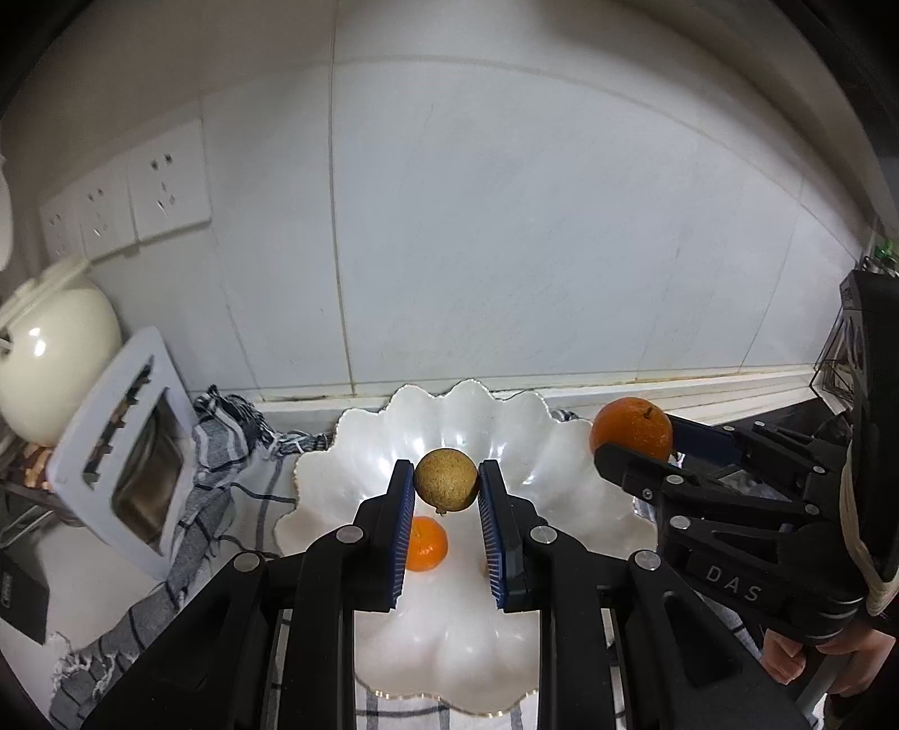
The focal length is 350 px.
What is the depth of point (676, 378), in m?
0.405
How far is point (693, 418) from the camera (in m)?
0.408
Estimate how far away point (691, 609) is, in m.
0.045
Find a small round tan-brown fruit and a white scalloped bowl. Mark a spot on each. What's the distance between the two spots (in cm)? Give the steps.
Small round tan-brown fruit: pixel (448, 485), depth ~ 10.8 cm
White scalloped bowl: pixel (448, 644), depth ~ 19.6 cm
Offset in the image plane ~ 15.6 cm
Depth offset = 19.6 - 10.8 = 8.8 cm
Straight-line distance = sqrt(offset in the image plane**2 + depth offset**2) = sqrt(15.6**2 + 8.8**2) = 17.9 cm
